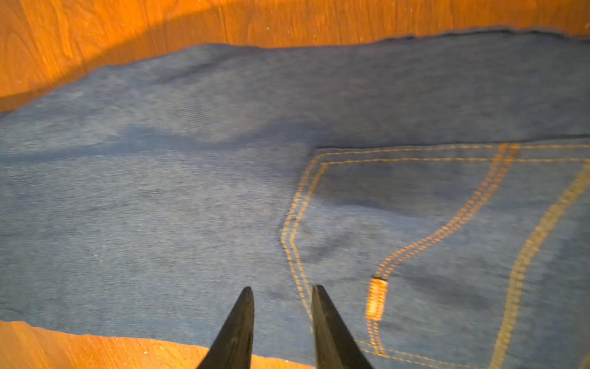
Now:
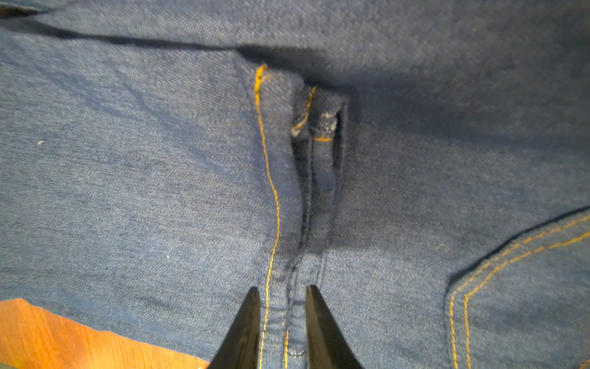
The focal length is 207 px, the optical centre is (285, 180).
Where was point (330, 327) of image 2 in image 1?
on the gripper
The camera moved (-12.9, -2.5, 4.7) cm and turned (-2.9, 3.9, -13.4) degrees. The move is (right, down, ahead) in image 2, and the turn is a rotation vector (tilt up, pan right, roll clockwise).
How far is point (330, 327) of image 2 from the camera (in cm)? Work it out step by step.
Match in image 1: it moves with the camera, so can't triangulate
Depth ≈ 6.8 cm
